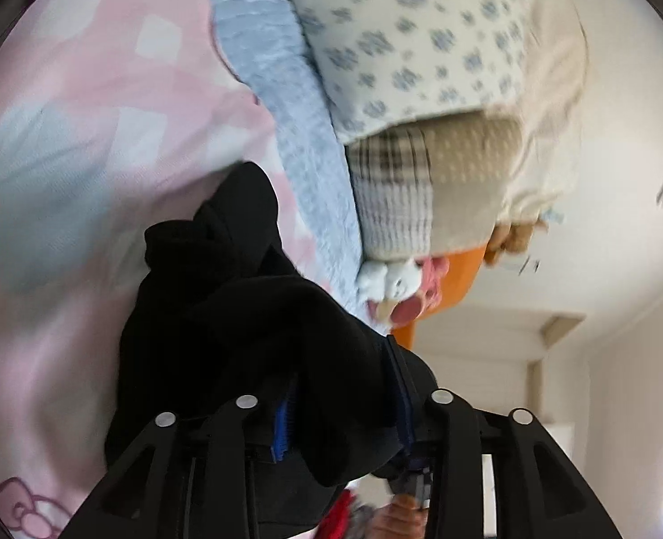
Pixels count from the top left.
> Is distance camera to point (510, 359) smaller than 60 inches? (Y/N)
N
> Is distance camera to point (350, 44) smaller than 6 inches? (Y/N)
N
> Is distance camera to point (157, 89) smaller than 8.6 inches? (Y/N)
Y
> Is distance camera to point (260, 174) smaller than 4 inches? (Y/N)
N
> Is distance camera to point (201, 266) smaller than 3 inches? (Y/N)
N
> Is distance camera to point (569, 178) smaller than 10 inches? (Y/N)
N
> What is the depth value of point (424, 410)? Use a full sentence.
From the viewpoint of this photo, point (424, 410) is 2.9 inches away.
